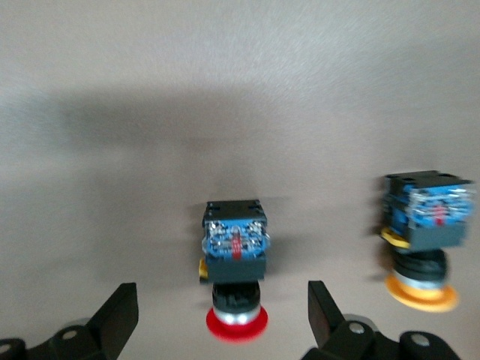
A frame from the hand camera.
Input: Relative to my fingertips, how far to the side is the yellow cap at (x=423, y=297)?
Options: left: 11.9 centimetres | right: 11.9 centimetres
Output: right: 11.9 centimetres
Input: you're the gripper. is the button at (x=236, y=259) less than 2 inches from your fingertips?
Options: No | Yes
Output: Yes
